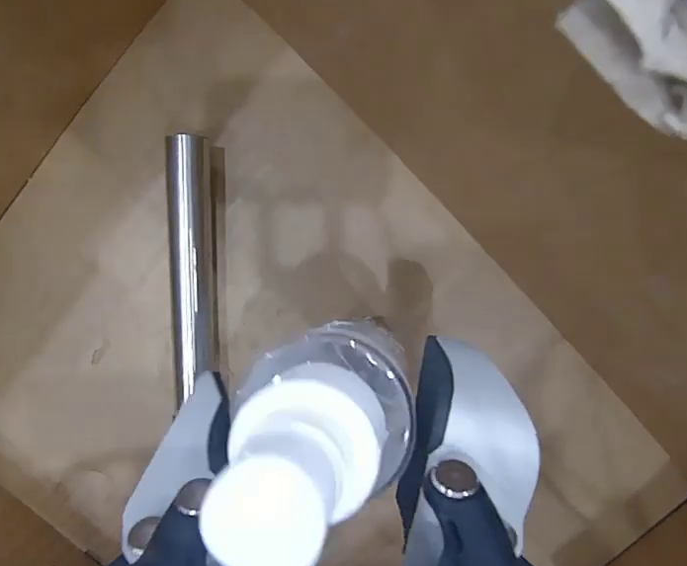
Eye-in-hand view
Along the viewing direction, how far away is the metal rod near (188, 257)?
Approx. 0.177 m.

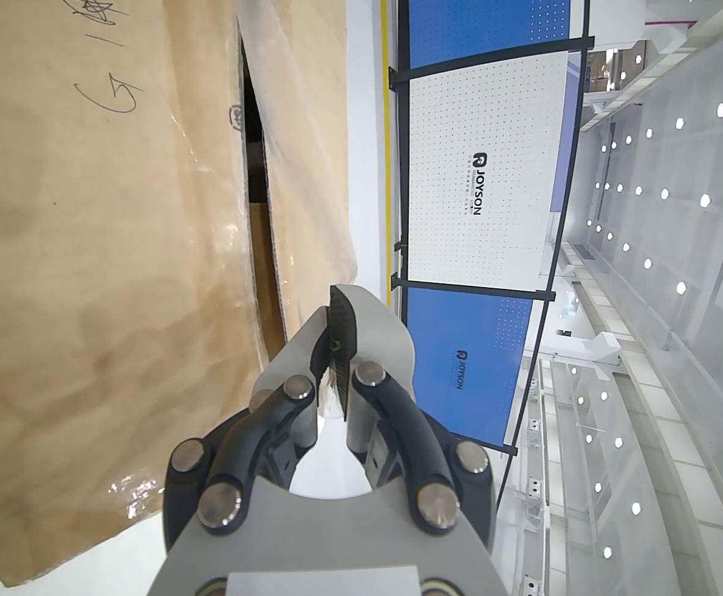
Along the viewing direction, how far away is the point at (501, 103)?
Approx. 1.432 m.

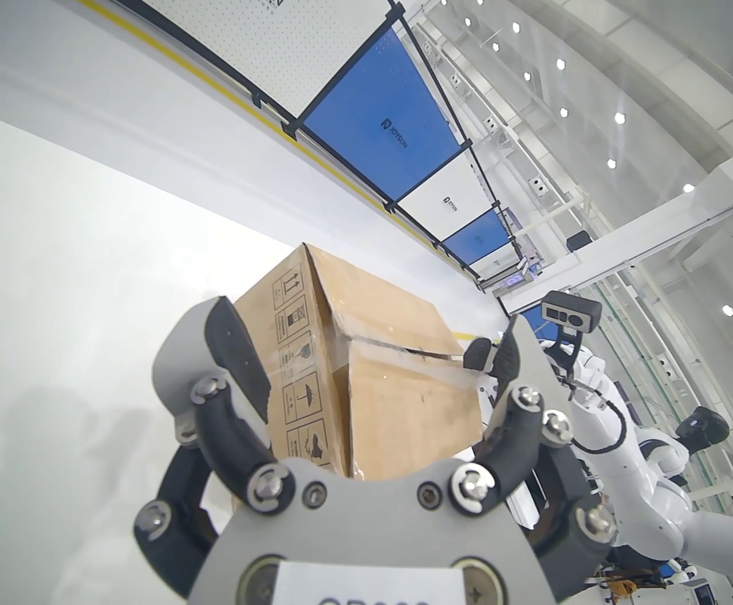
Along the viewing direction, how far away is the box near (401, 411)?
Approx. 0.274 m.

